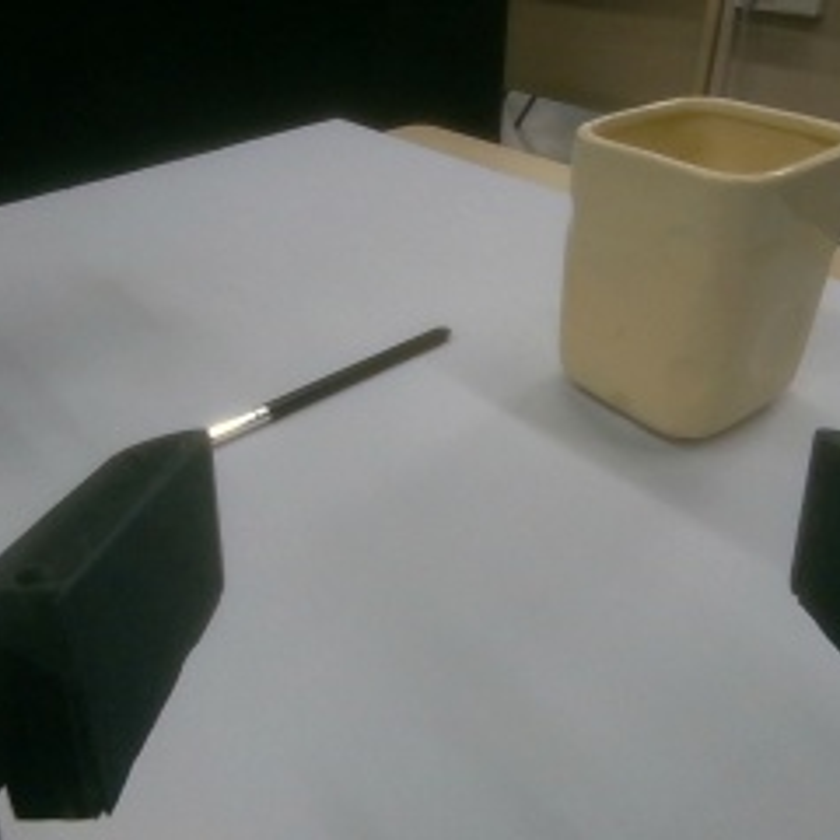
1. The cup: how wide?
(A) 0.097 m
(B) 0.190 m
(C) 0.050 m
(D) 0.025 m
A
2. The brush seen at (x=334, y=383) is how far from the cup seen at (x=701, y=260)?
(A) 0.163 m
(B) 0.333 m
(C) 0.679 m
A
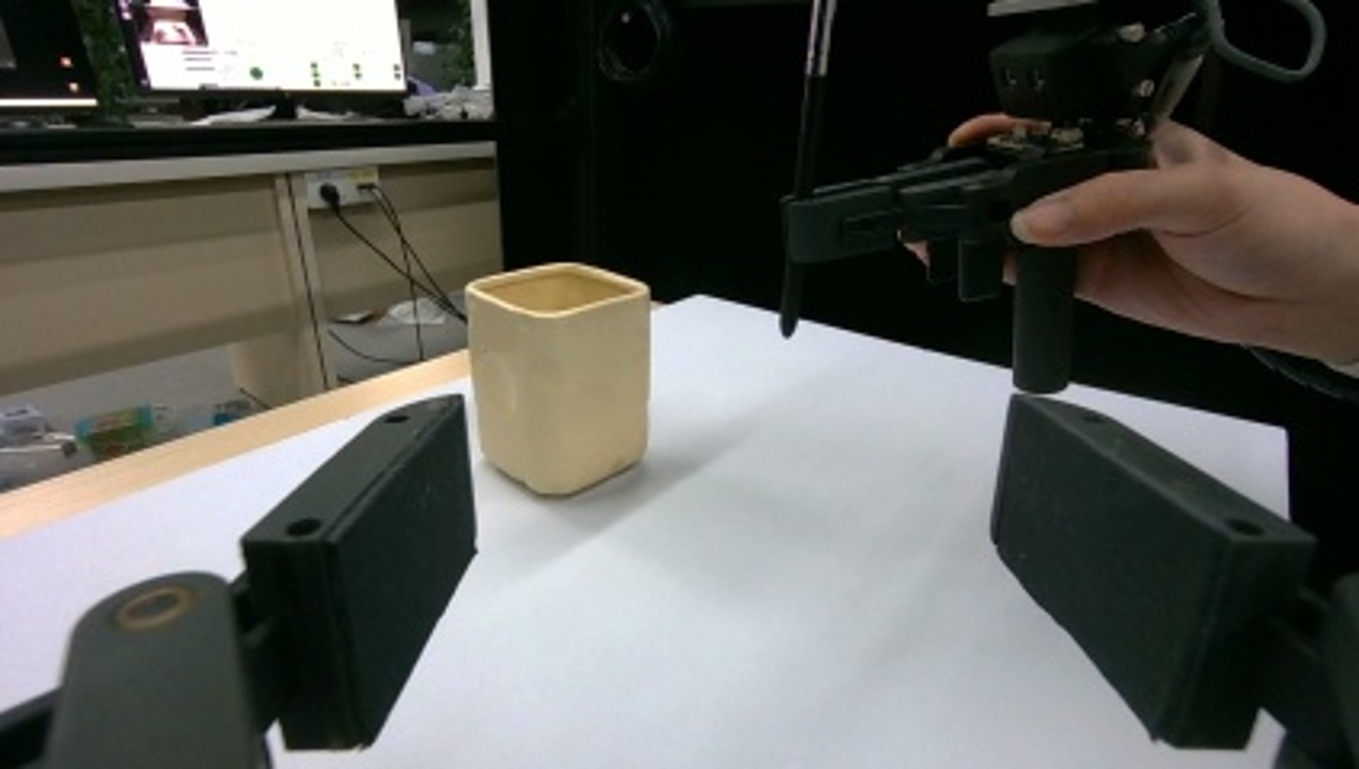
3. The pen seen at (x=802, y=165) is how far from the cup seen at (x=562, y=376)?
(A) 0.306 m
(B) 0.156 m
B
